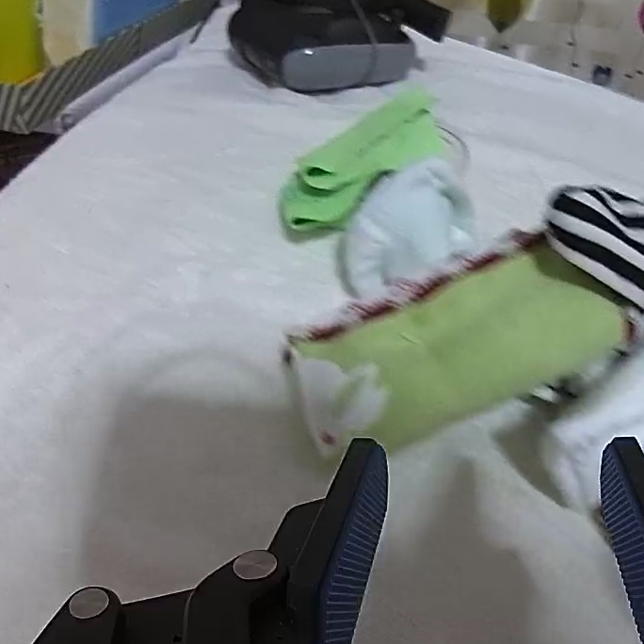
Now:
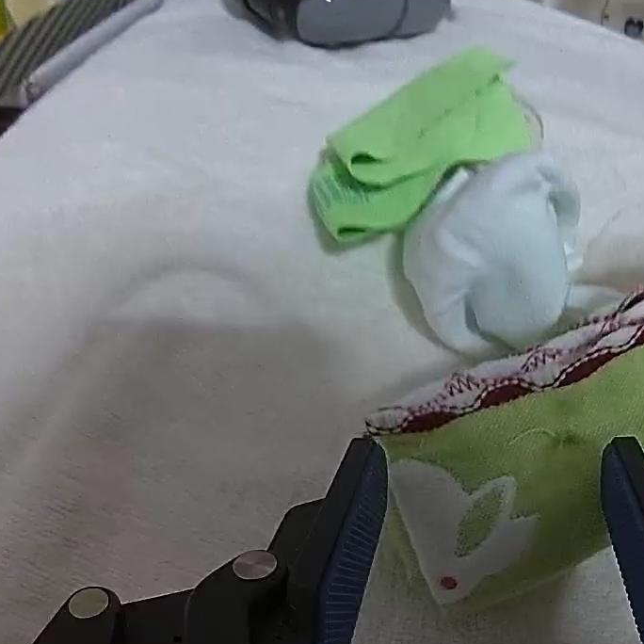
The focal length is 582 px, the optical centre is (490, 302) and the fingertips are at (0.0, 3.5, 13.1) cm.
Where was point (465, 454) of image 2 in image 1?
[349, 352]
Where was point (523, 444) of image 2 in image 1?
[389, 346]
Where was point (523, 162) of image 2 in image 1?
[418, 165]
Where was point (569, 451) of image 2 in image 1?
[421, 350]
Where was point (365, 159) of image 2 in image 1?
[318, 172]
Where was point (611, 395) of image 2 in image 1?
[451, 311]
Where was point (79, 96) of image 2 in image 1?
[102, 125]
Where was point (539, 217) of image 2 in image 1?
[428, 204]
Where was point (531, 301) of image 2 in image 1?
[422, 265]
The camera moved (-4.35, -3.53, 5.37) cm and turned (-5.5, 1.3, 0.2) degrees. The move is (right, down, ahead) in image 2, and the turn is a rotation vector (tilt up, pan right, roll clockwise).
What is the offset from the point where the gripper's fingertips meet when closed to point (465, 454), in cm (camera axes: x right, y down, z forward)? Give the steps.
In image 1: (349, 352)
Lens distortion: small
With the camera's turn undone = (349, 352) rotated by (5.5, -1.3, -0.2) degrees = (336, 297)
Shift in y = 297 - 454 = -157 px
Pixels from centre = 297 - 302 = -5 px
Depth = (focal length · move down - pixels from centre · move ahead) / shift = (582 · (-3.53) - (-5) · 5.37) / (-157) = (-2054.46 - (-26.85)) / (-157) = -2027.61 / (-157) = 12.9 cm
Right of the camera = (x - centre x) · depth / focal length = (465 - 490) · 12.9 / 582 = -0.6 cm
Down from the camera = (y - centre y) · depth / focal length = (454 - 302) · 12.9 / 582 = 3.4 cm
From the fingertips = (right, down, depth) - fingertips = (-0.6, 3.4, 12.9) - (0.0, 3.5, 13.1) = (-0.6, -0.1, -0.2) cm
Between the fingers? yes
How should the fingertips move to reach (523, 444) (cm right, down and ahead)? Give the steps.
In image 1: (389, 346)
Lens distortion: small
With the camera's turn undone = (389, 346) rotated by (5.5, -1.3, -0.2) degrees = (376, 290)
Shift in y = 290 - 444 = -154 px
Pixels from centre = 290 - 302 = -12 px
Depth = (focal length · move down - pixels from centre · move ahead) / shift = (582 · (-3.53) - (-12) · 5.37) / (-154) = (-2054.46 - (-64.44)) / (-154) = -1990.02 / (-154) = 12.9 cm
Right of the camera = (x - centre x) · depth / focal length = (523 - 490) · 12.9 / 582 = 0.7 cm
Down from the camera = (y - centre y) · depth / focal length = (444 - 302) · 12.9 / 582 = 3.1 cm
From the fingertips = (right, down, depth) - fingertips = (0.7, 3.1, 12.9) - (0.0, 3.5, 13.1) = (0.7, -0.4, -0.2) cm
Between the fingers? yes
